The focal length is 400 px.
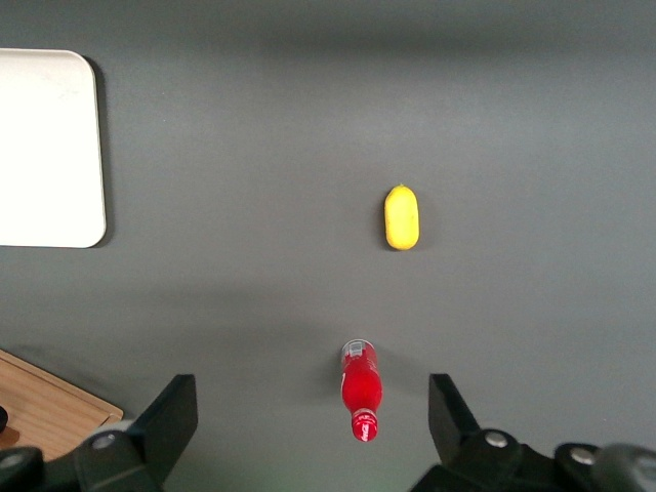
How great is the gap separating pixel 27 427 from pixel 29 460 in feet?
1.865

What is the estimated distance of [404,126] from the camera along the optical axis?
549mm

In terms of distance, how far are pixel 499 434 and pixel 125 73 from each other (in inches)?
24.24

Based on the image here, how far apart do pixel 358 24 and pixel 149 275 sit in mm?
463

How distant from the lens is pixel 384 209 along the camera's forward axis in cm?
53.9

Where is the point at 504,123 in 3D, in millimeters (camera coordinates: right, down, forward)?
(240, -172, 549)

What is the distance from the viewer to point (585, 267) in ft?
1.919

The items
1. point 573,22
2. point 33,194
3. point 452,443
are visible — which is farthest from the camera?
point 33,194

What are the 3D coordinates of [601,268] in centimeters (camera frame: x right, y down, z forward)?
(40.1, 3.2, 58.5)

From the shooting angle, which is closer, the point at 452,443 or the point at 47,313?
the point at 452,443

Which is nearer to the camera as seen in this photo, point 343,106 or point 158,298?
point 343,106

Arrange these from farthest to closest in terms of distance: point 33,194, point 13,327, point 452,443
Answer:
point 13,327
point 33,194
point 452,443

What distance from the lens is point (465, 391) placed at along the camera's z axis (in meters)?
0.618

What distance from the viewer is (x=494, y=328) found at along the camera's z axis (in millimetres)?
601

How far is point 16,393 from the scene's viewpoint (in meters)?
0.552

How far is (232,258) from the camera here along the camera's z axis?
0.581 m

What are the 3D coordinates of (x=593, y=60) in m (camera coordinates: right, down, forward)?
(0.358, -0.255, 0.536)

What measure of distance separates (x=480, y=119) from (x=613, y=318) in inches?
14.49

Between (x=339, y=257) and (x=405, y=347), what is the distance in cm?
17.4

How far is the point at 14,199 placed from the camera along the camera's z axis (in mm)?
563

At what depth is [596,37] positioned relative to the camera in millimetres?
531

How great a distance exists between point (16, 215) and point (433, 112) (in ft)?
2.015
